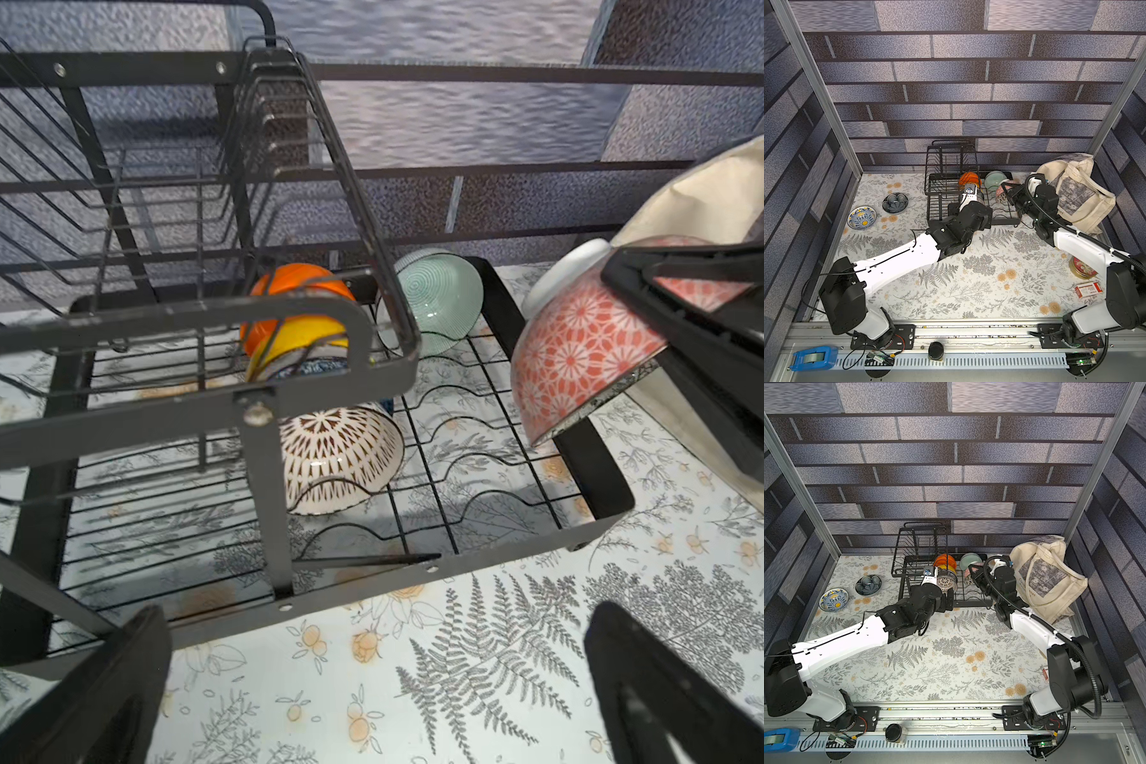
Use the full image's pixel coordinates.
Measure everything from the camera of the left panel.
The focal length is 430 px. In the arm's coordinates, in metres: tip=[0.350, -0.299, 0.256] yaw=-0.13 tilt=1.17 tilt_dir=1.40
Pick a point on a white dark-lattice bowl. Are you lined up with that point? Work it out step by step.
White dark-lattice bowl: pixel (337, 457)
Going straight down, the gripper lands at: (339, 715)
Gap right in the image ≈ -0.010 m
Gap up in the image ≈ 0.161 m
Image right, in the arm's axes = (cos(yaw), sin(yaw)) = (cos(-0.13), sin(-0.13)) = (0.992, -0.130)
Image up, in the arm's axes = (-sin(yaw), cos(yaw)) = (0.130, 0.992)
Move = gap right · image right + gap up · image up = -0.010 · (0.992, -0.130) + 0.161 · (0.130, 0.992) = (0.011, 0.161) m
Goal = tip + move = (0.350, -0.299) + (0.011, 0.161) = (0.361, -0.138) m
Length of the move = √(0.011² + 0.161²) = 0.161 m
Lined up (within 0.02 m)? 0.161 ≥ 0.02, so no
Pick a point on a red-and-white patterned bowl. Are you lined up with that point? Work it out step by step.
Red-and-white patterned bowl: pixel (575, 343)
Going straight down, the gripper lands at: (339, 715)
Gap right in the image ≈ 0.073 m
Gap up in the image ≈ 0.086 m
Image right, in the arm's axes = (cos(yaw), sin(yaw)) = (cos(-0.13), sin(-0.13)) = (0.992, -0.130)
Image up, in the arm's axes = (-sin(yaw), cos(yaw)) = (0.130, 0.992)
Move = gap right · image right + gap up · image up = 0.073 · (0.992, -0.130) + 0.086 · (0.130, 0.992) = (0.084, 0.076) m
Goal = tip + move = (0.350, -0.299) + (0.084, 0.076) = (0.434, -0.223) m
Length of the move = √(0.084² + 0.076²) = 0.113 m
Lined up (within 0.02 m)? 0.113 ≥ 0.02, so no
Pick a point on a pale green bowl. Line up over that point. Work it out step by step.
Pale green bowl: pixel (437, 298)
Going straight down, the gripper lands at: (339, 715)
Gap right in the image ≈ 0.081 m
Gap up in the image ≈ 0.312 m
Image right, in the arm's axes = (cos(yaw), sin(yaw)) = (cos(-0.13), sin(-0.13)) = (0.992, -0.130)
Image up, in the arm's axes = (-sin(yaw), cos(yaw)) = (0.130, 0.992)
Move = gap right · image right + gap up · image up = 0.081 · (0.992, -0.130) + 0.312 · (0.130, 0.992) = (0.121, 0.299) m
Goal = tip + move = (0.350, -0.299) + (0.121, 0.299) = (0.471, 0.000) m
Length of the move = √(0.121² + 0.299²) = 0.323 m
Lined up before moving (within 0.02 m)? 0.323 ≥ 0.02, so no
